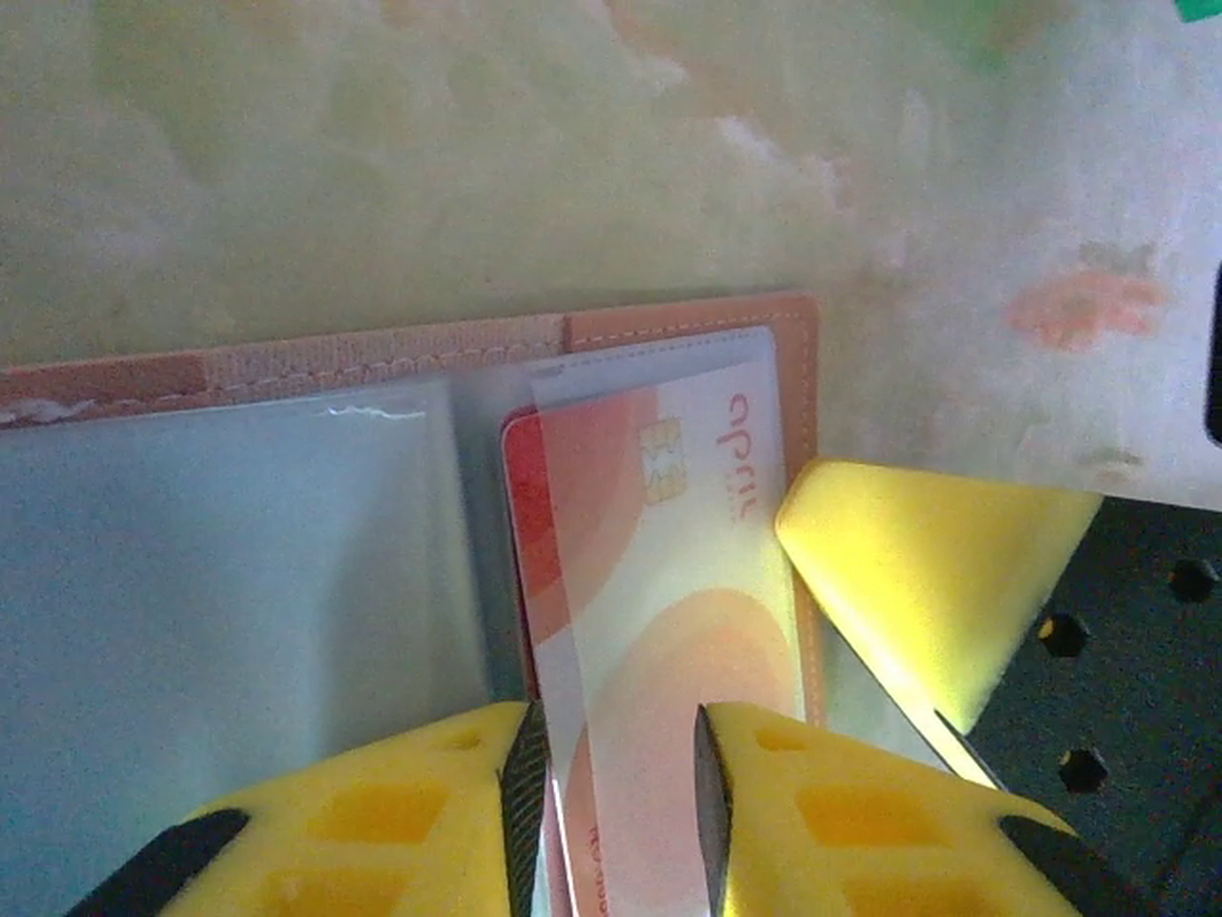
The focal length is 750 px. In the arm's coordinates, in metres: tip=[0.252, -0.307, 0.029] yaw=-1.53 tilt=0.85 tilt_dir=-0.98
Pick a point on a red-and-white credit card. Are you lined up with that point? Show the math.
Red-and-white credit card: pixel (659, 554)
Going straight down, the gripper lands at: (570, 671)
Offset right in the image ≈ 0.018 m
Offset up in the image ≈ 0.013 m
Image right, in the arm's axes = (cos(yaw), sin(yaw)) = (cos(-1.53), sin(-1.53)) = (0.041, -0.999)
Image up, in the arm's axes = (-sin(yaw), cos(yaw)) = (0.999, 0.041)
Move = offset right * image right + offset up * image up = 0.018 * (0.041, -0.999) + 0.013 * (0.999, 0.041) = (0.014, -0.017) m
New position = tip + move = (0.252, -0.307) + (0.014, -0.017) = (0.266, -0.324) m
Length of the move = sqrt(0.014^2 + (-0.017)^2) = 0.022 m
Lined up (within 0.02 m)? 0.022 >= 0.02, so no
